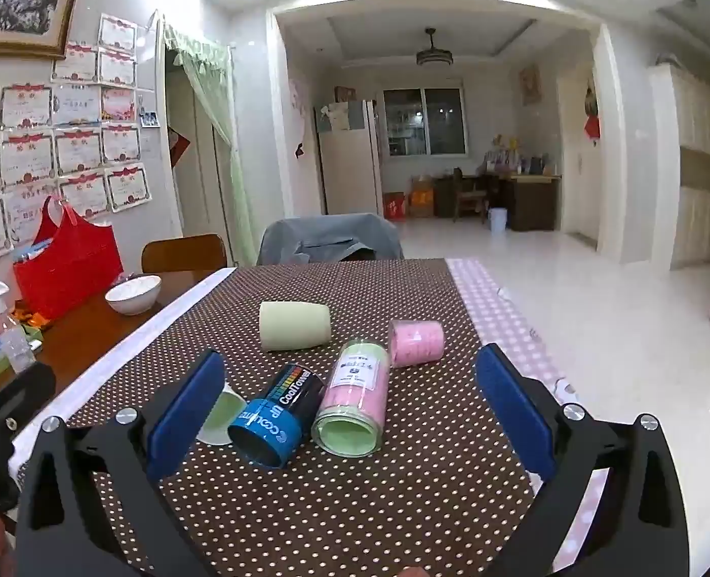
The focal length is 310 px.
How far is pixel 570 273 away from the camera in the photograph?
2.24 m

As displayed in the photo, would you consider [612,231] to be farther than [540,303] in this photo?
Yes

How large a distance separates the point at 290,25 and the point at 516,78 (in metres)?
3.61

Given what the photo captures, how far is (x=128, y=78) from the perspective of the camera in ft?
3.25

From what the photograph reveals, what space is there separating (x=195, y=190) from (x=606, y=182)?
3879 mm

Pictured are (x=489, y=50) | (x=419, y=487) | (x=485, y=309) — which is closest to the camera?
(x=419, y=487)

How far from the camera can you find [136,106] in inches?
43.57

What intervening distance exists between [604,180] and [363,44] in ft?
11.51

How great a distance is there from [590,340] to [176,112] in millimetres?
3375

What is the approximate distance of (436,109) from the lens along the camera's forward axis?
4380 mm

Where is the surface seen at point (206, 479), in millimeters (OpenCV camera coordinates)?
(-151, 203, 255)

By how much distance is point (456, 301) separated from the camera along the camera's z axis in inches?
22.20

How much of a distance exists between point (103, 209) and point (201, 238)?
0.54m

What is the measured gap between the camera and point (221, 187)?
231.0cm

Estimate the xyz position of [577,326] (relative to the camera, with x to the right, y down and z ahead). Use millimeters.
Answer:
(1364, 262, 1563)

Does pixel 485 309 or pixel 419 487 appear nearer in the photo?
pixel 419 487

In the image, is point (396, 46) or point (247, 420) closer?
point (247, 420)

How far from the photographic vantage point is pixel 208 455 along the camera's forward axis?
287mm

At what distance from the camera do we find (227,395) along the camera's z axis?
316 mm

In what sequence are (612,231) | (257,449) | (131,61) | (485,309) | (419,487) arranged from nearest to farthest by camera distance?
(419,487)
(257,449)
(485,309)
(131,61)
(612,231)

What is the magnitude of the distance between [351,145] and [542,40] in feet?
9.85

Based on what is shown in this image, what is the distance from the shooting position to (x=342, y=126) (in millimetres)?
3600

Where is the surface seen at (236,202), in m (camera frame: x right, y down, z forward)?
(-0.959, -0.682, 2.343)
